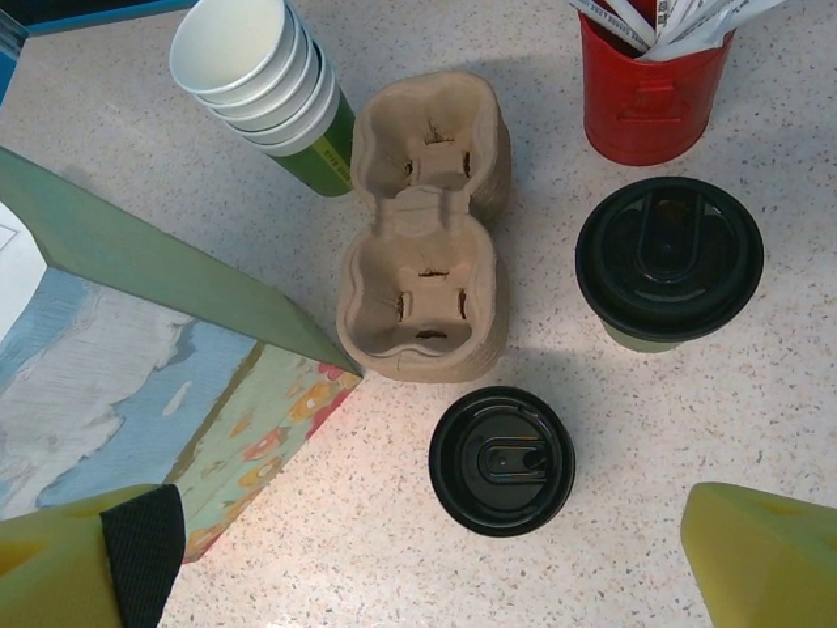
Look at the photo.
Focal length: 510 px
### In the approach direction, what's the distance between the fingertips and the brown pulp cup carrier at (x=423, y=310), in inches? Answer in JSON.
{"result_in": 10.2}

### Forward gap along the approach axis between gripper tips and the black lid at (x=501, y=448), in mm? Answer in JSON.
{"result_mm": 190}

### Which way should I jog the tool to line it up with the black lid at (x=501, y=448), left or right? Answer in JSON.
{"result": "right"}

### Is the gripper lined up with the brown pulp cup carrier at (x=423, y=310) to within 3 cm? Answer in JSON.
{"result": false}

